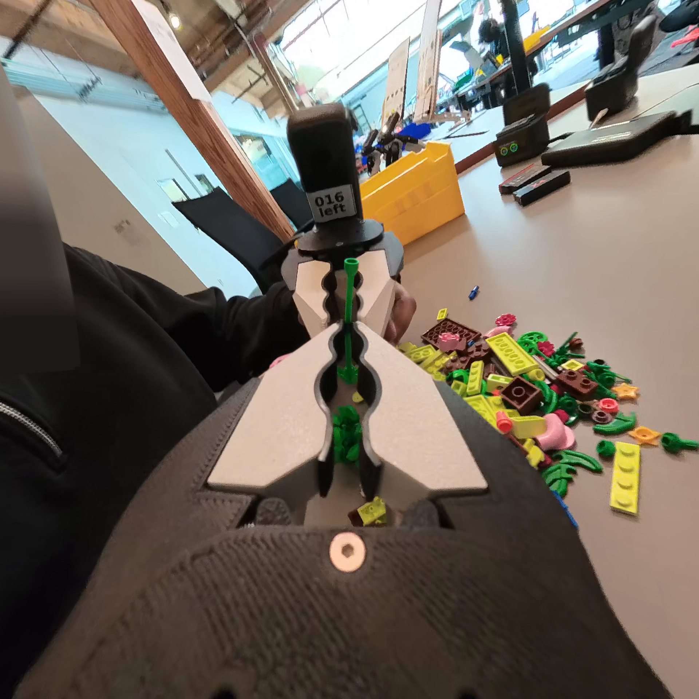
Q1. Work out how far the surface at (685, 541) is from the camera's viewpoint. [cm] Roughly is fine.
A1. about 11 cm

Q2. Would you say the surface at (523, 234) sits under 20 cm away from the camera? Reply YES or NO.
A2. NO

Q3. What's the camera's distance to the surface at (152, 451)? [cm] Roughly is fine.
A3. about 25 cm

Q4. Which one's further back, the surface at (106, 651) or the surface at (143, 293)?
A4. the surface at (143, 293)

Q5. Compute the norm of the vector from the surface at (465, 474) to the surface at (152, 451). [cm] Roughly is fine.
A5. about 28 cm

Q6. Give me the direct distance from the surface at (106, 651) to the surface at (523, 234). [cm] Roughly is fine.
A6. about 41 cm

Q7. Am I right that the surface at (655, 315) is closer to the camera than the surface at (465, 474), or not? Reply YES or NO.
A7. NO

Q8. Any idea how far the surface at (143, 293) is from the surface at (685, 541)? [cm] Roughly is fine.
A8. about 45 cm

